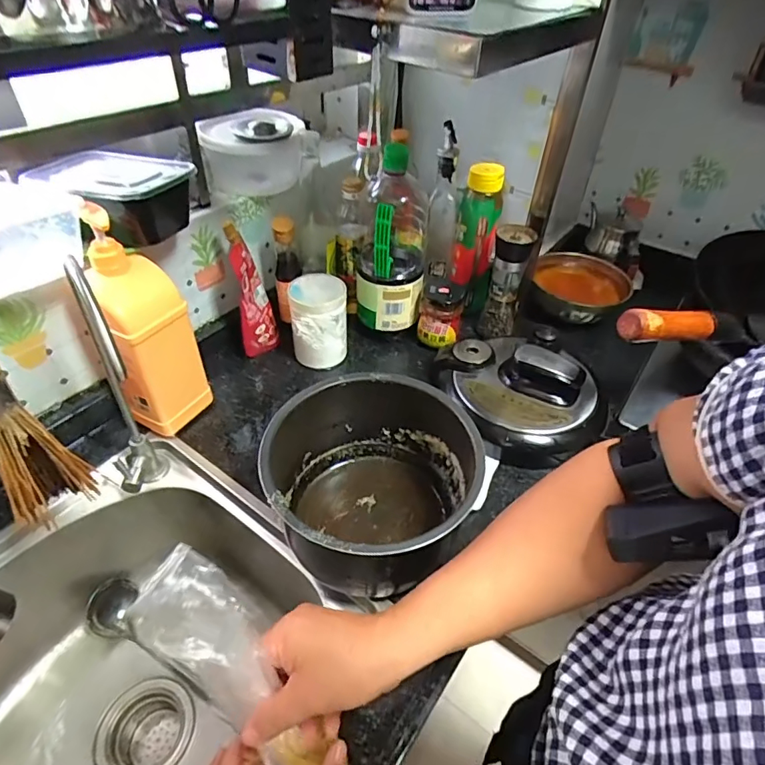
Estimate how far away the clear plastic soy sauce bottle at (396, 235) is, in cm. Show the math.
Endpoints: (403, 142), (386, 333)
Real size ≈ 28.6 cm
Apparent size = √((403 − 386)² + (333 − 142)²) = 192 px
Focal length ≈ 500 px
Distance from the camera = focal length × real size / apparent size = 500 × 28.6 / 192 = 74.5 cm
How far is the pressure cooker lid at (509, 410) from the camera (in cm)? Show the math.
Endpoints: (433, 384), (597, 384)
Real size ≈ 23.2 cm
Apparent size = 597 − 433 = 164 px
Distance from the camera = focal length × real size / apparent size = 500 × 23.2 / 164 = 70.7 cm
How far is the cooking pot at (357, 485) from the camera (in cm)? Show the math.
Endpoints: (258, 476), (484, 476)
Real size ≈ 24.3 cm
Apparent size = 484 − 258 = 226 px
Distance from the camera = focal length × real size / apparent size = 500 × 24.3 / 226 = 53.8 cm
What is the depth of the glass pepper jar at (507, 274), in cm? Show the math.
Endpoints: (518, 224), (495, 338)
Real size ≈ 18.1 cm
Apparent size = √((518 − 495)² + (338 − 224)²) = 116 px
Distance from the camera = focal length × real size / apparent size = 500 × 18.1 / 116 = 78.0 cm
